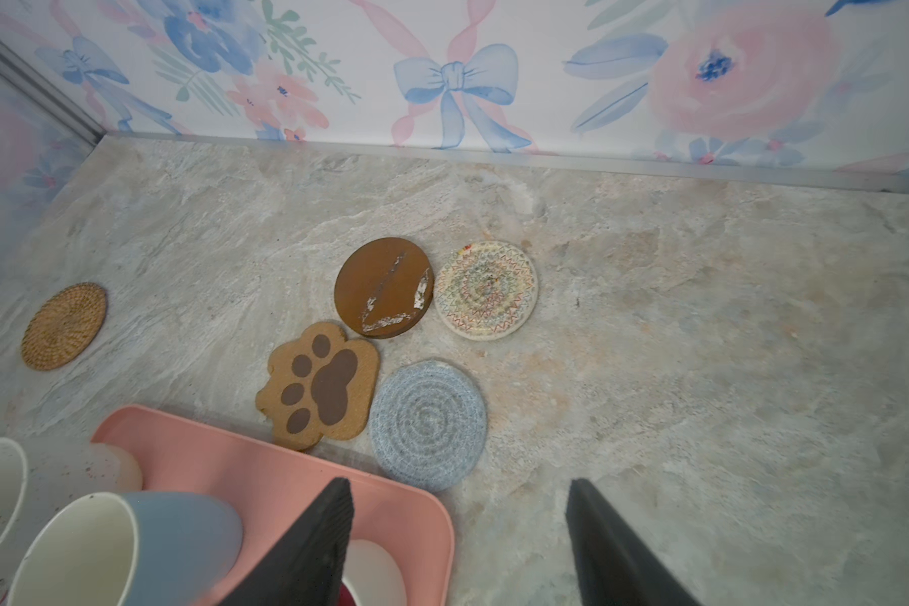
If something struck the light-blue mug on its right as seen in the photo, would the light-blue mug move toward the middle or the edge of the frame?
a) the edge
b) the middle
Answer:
a
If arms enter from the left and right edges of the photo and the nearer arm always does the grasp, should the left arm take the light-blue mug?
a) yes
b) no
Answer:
a
